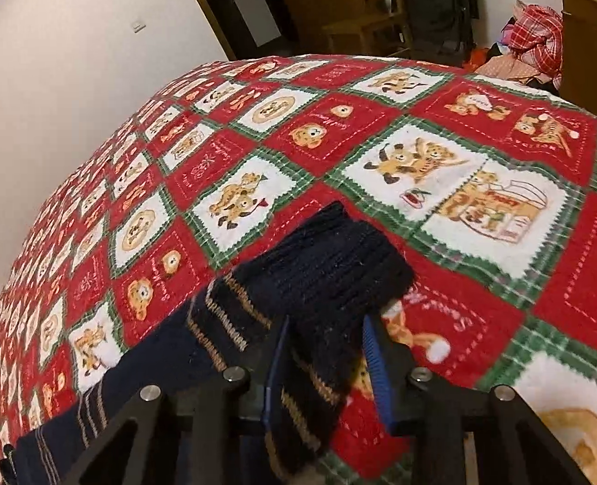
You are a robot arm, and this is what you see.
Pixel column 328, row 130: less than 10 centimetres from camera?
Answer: no
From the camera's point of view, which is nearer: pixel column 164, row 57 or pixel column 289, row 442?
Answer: pixel column 289, row 442
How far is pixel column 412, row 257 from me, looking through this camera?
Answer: 12.7 centimetres
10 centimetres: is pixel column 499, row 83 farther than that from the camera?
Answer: yes
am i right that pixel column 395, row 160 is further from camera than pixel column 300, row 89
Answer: no
